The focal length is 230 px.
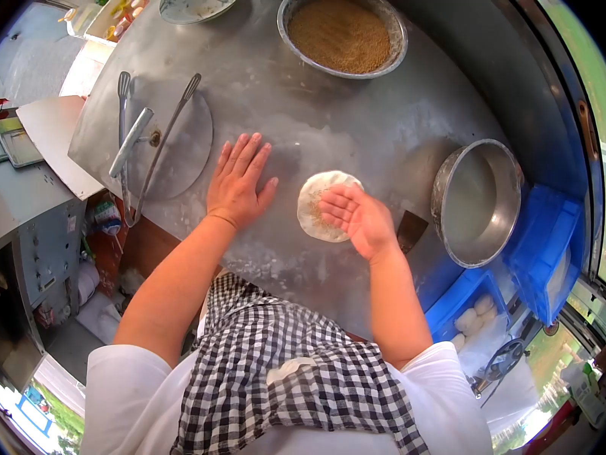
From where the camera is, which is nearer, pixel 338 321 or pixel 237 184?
pixel 237 184

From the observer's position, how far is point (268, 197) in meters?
0.406

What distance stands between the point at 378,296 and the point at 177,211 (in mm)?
410

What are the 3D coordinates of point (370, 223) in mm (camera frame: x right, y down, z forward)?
(106, -6, 358)

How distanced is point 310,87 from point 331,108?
0.180 feet

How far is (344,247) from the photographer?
0.476m

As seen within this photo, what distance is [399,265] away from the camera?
0.351m

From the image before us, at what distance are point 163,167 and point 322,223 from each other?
1.084 ft

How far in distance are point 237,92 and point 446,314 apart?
27.28 inches

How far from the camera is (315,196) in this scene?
16.55 inches

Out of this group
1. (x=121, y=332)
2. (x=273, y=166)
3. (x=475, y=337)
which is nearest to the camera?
(x=121, y=332)

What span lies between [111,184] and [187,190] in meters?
0.194

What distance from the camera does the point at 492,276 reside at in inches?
18.57

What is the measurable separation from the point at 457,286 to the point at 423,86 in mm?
515

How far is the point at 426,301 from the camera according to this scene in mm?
549

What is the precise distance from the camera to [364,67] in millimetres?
340

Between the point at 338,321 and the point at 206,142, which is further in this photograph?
the point at 338,321

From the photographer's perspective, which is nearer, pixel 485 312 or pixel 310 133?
pixel 310 133

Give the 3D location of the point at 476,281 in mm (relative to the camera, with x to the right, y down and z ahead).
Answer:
(457, 134, 477)

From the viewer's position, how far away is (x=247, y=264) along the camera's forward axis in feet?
1.548

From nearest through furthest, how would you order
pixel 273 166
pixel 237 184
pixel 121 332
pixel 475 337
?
1. pixel 121 332
2. pixel 237 184
3. pixel 273 166
4. pixel 475 337

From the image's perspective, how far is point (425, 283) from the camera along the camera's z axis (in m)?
0.535

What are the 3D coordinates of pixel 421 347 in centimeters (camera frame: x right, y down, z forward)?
(19.2, 18.7, 30.2)
